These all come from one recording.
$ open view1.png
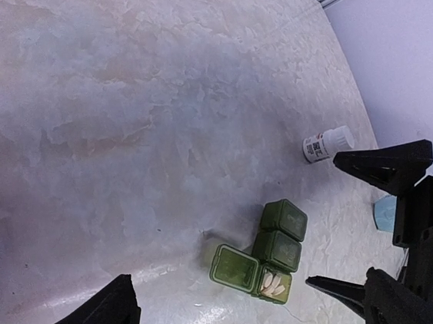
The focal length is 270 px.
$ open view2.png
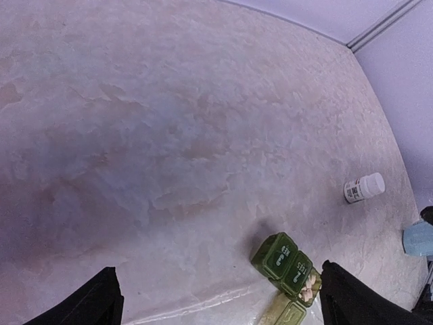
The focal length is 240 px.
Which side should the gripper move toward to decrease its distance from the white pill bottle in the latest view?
right

